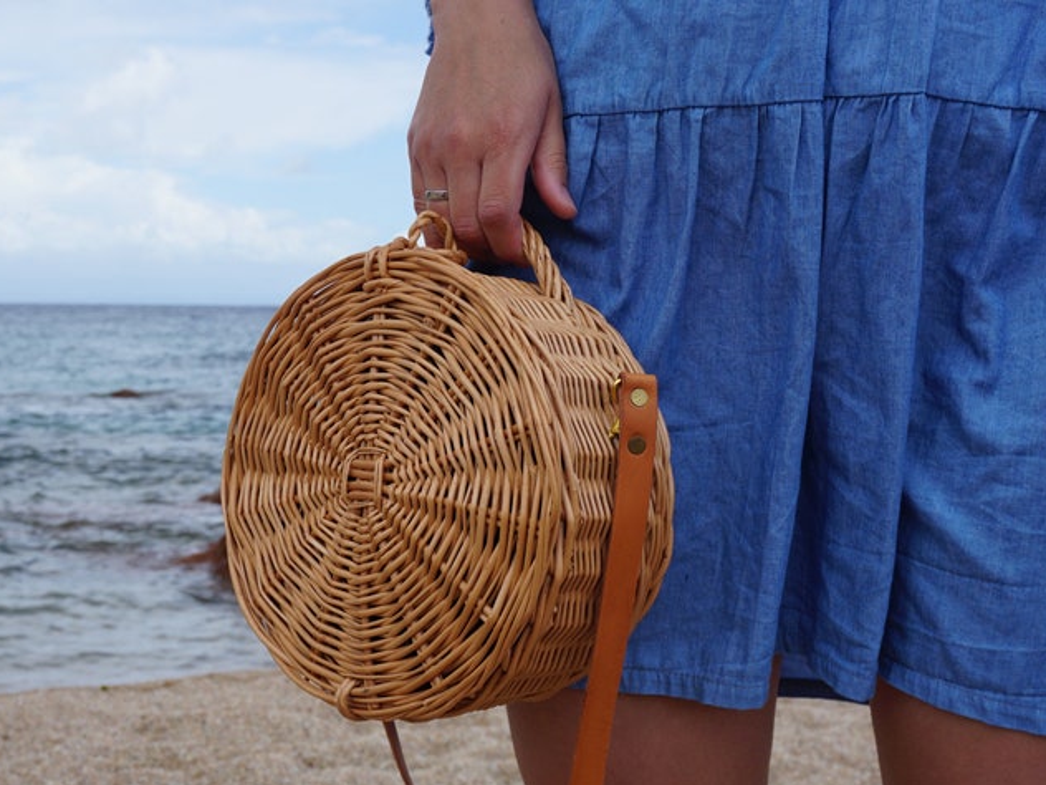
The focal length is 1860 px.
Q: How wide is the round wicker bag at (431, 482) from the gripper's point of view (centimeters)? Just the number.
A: 22.9
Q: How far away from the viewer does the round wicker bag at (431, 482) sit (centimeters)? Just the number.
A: 84.3
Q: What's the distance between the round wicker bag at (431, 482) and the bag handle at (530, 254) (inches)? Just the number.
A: 5.3
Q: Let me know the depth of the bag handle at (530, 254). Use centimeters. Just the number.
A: 90.3
